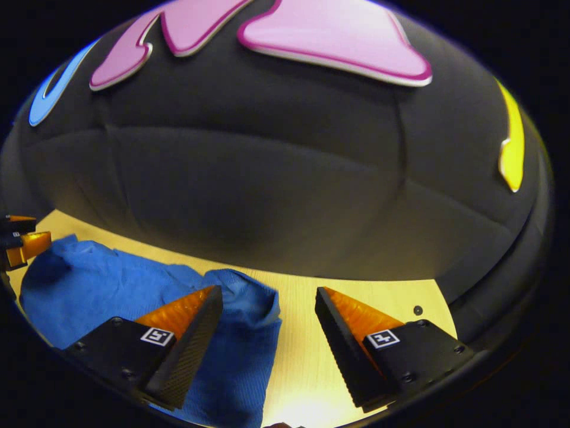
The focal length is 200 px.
Operator: Identify whichever of the point at <341, 271> and the point at <146, 95> lies farther from the camera.
Robot: The point at <341, 271>.
Operator: Estimate depth: the point at <200, 109>. Say it as you would aloud.
Robot: Fifteen centimetres.
Operator: So is the point at <300, 122> further from the camera than 40 centimetres, would you say?
Robot: No.
Operator: Figure out whether the point at <319, 107> or the point at <230, 313> is nearer the camera.
Robot: The point at <319, 107>.
